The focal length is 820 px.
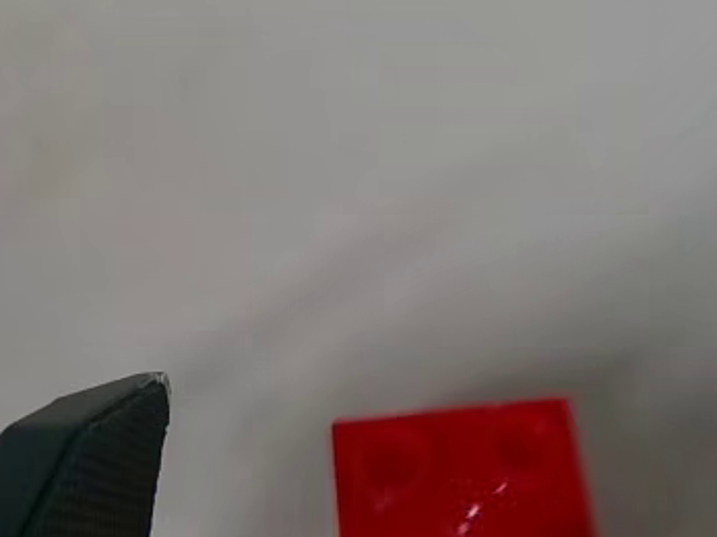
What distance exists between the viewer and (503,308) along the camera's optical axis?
0.135 m

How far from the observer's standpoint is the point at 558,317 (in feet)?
0.435

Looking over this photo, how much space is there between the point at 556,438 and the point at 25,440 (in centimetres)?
6.5

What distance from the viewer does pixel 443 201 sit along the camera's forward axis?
0.496ft

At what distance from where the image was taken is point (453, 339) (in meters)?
0.132

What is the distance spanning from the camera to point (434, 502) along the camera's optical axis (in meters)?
0.098

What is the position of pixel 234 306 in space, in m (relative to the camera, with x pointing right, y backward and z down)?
(-0.021, -0.142, 0.007)

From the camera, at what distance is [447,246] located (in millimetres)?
145

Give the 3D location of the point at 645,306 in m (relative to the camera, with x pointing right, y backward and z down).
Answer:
(0.047, -0.132, 0.006)

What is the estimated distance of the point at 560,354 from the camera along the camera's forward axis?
12.7 centimetres

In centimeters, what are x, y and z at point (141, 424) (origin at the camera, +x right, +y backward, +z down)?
(-2.4, -9.0, 1.7)

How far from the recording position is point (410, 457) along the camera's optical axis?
0.104 m

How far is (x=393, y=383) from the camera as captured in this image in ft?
0.414
